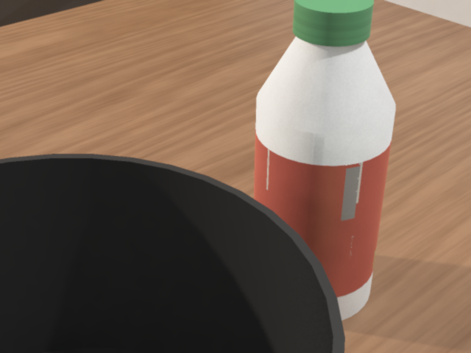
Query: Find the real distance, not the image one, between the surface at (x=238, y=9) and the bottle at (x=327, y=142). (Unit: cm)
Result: 42.5
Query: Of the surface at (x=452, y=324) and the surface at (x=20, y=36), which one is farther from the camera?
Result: surface at (x=20, y=36)
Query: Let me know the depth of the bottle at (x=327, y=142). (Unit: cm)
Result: 27.8
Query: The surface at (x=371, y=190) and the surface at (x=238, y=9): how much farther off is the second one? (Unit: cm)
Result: 37.9
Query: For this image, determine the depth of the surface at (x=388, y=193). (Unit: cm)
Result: 41.9
